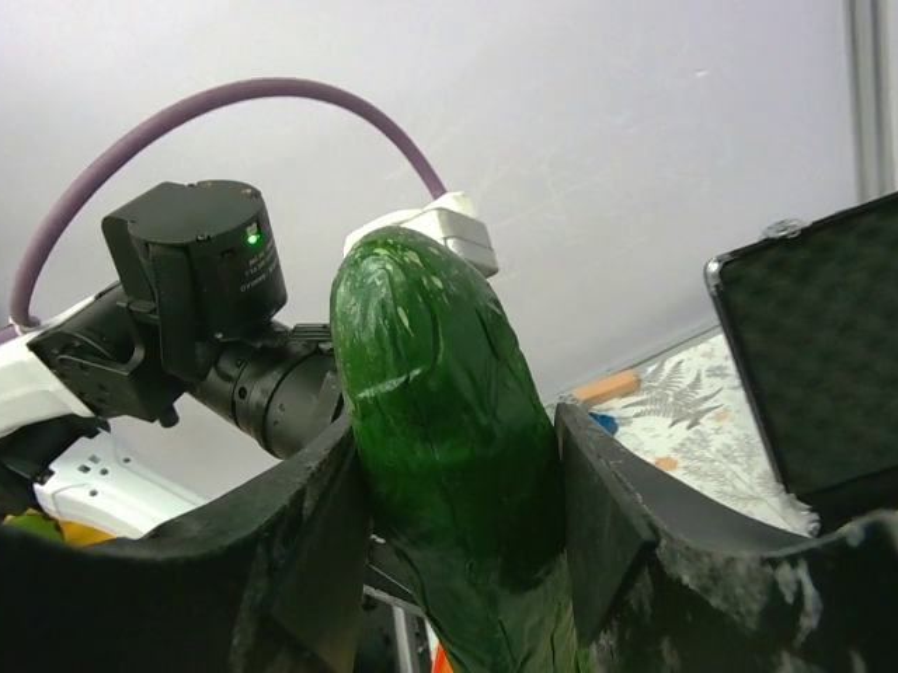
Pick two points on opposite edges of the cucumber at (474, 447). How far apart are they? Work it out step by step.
Real span ≈ 3.7 cm
Opposite edges: (365, 474), (553, 429)
Span in the image = √((553 - 365)² + (474 - 429)²) = 193 px
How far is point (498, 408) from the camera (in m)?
0.106
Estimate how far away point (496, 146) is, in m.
0.670
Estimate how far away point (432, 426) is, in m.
0.102
